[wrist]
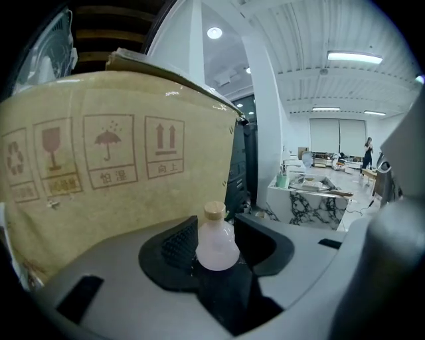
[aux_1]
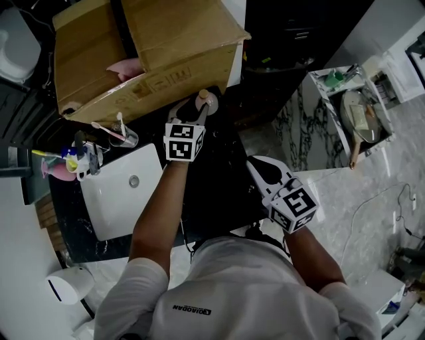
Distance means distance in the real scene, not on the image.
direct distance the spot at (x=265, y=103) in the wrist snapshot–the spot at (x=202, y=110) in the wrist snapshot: 1102mm.
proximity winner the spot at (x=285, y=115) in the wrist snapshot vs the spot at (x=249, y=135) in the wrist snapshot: The spot at (x=249, y=135) in the wrist snapshot.
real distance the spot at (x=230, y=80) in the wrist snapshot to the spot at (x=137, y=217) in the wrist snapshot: 6867mm.
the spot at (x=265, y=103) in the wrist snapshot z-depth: 886mm.
